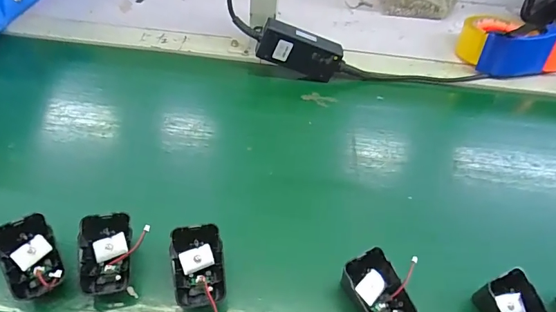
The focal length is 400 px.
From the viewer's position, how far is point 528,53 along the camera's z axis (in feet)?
1.963

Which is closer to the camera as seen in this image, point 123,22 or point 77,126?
point 77,126

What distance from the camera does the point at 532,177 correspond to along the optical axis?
0.492 metres

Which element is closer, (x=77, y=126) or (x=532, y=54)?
(x=77, y=126)

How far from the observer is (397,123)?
622 mm

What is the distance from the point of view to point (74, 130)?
0.492m

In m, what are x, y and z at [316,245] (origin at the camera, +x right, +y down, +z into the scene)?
(0.064, 0.150, 0.675)

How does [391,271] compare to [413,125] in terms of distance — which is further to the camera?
[413,125]

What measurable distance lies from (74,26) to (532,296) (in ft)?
2.323

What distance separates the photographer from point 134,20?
0.675 m

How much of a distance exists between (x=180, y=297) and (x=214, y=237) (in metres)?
0.058

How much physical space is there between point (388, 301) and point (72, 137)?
0.396m

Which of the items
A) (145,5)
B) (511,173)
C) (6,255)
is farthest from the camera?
(145,5)

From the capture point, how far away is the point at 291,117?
66.0 cm

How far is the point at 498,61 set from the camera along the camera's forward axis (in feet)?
2.019

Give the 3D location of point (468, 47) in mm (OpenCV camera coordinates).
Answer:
(309, -177, 653)

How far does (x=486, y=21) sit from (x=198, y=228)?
58.8cm

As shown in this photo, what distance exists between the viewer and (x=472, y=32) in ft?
2.120

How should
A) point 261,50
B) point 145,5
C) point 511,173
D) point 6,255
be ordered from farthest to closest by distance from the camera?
point 145,5
point 261,50
point 511,173
point 6,255

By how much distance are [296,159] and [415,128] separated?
19.4 cm

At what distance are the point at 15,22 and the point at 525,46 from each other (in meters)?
0.771

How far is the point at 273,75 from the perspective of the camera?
644mm

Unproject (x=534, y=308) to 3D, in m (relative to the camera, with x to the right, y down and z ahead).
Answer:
(0.226, 0.134, 0.355)
